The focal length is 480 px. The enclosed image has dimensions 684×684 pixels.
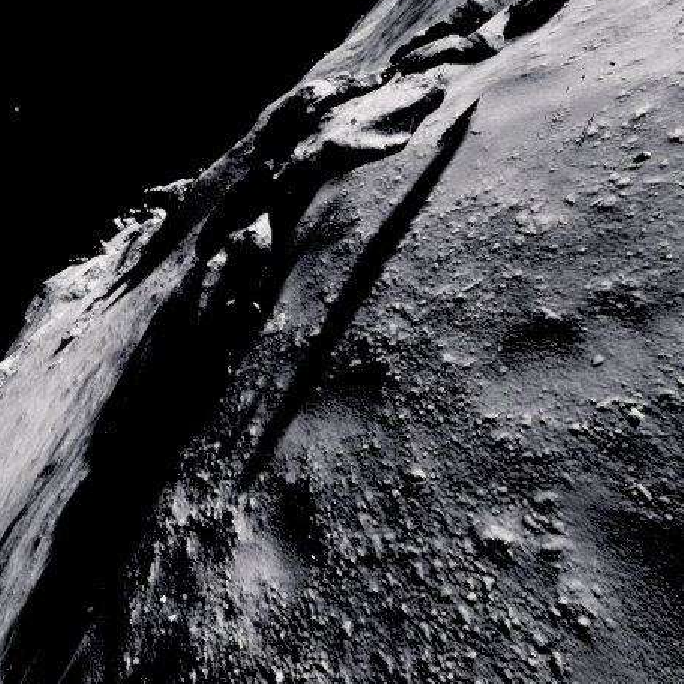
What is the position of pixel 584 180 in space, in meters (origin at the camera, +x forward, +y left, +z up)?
(3.04, -1.51, 1.03)

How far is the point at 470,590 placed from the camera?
2.45m

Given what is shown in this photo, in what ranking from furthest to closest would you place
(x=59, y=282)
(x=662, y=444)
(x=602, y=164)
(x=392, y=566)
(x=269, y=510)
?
(x=59, y=282)
(x=269, y=510)
(x=602, y=164)
(x=392, y=566)
(x=662, y=444)

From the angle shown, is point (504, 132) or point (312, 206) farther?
point (312, 206)

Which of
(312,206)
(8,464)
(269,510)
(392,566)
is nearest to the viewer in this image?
(392,566)

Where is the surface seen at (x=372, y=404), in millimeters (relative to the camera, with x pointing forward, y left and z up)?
(3473, -200, -414)

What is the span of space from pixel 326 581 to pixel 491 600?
108 centimetres

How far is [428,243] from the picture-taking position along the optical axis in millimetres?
3859

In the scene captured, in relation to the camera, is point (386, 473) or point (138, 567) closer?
point (386, 473)

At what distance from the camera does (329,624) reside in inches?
115

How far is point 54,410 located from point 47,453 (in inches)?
254

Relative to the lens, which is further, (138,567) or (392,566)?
(138,567)

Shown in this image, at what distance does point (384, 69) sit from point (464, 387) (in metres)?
6.97

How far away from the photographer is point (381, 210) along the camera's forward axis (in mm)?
4692

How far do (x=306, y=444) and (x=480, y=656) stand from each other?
181cm

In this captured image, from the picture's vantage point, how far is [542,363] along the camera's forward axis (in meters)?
2.70

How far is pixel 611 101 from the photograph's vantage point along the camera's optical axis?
3203mm

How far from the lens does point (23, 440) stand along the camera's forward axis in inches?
1020

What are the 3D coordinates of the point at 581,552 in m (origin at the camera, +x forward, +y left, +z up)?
(2.20, -0.99, -0.86)

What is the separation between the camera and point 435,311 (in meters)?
3.45

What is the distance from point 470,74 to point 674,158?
3320 mm

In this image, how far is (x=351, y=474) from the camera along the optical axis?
3.31m

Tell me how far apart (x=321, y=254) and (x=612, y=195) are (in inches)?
115
